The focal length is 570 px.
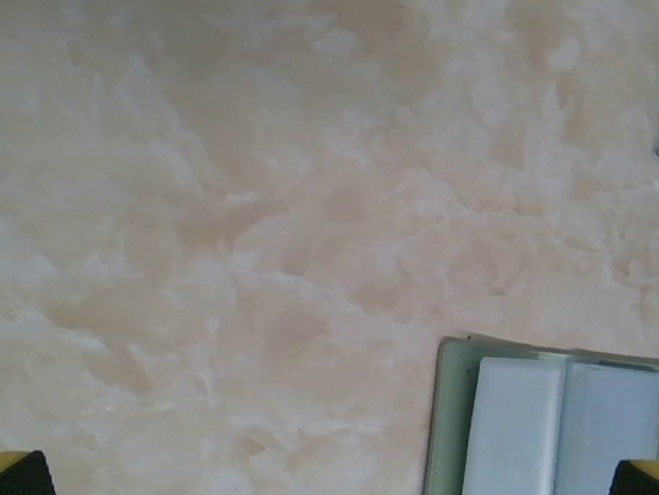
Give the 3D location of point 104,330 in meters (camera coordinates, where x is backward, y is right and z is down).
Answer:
(-0.225, -0.090, 0.033)

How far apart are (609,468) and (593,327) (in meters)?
0.076

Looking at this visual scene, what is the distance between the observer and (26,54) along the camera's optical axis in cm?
22.1

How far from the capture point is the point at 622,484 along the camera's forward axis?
3.48 inches

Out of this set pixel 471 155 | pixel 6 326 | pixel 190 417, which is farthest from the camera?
pixel 471 155

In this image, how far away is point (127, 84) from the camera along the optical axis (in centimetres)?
23.4

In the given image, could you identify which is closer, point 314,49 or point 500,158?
point 314,49

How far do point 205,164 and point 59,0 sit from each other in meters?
0.084

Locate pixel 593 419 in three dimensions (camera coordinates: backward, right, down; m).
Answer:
(-0.299, 0.141, 0.092)

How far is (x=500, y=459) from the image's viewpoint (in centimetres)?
27.5

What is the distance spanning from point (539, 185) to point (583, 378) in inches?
4.12

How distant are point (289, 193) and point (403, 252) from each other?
0.062 m

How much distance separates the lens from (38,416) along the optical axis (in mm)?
215

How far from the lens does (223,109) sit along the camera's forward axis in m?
0.247

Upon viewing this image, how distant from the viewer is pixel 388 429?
0.266m

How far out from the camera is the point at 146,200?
0.233 metres

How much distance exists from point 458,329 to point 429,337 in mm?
17

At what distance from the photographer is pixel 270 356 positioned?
24.8cm

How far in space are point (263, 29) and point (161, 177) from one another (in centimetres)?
8.0

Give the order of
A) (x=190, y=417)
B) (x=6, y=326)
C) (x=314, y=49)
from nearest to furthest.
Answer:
(x=6, y=326) < (x=190, y=417) < (x=314, y=49)

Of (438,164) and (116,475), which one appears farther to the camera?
(438,164)

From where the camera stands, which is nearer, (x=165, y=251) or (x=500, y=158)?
(x=165, y=251)

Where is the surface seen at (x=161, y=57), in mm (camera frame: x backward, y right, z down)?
(-239, -70, -79)
